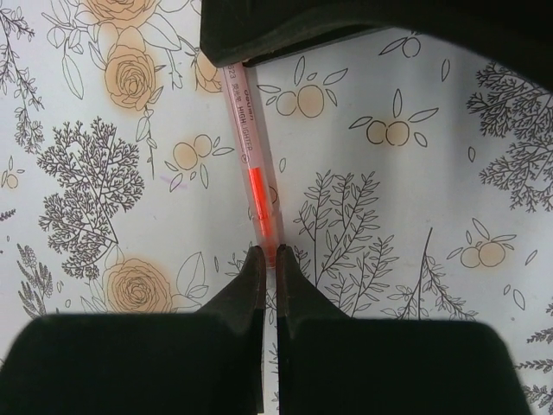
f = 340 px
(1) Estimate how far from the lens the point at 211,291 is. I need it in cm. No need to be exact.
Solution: 17 centimeters
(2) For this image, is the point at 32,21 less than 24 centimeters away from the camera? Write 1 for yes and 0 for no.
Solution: 1
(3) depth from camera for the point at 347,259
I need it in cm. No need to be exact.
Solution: 15 centimeters
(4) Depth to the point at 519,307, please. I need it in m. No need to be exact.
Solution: 0.14 meters
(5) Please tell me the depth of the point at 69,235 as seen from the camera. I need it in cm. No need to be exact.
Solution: 18 centimeters
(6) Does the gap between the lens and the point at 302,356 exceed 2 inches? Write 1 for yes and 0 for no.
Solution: 0
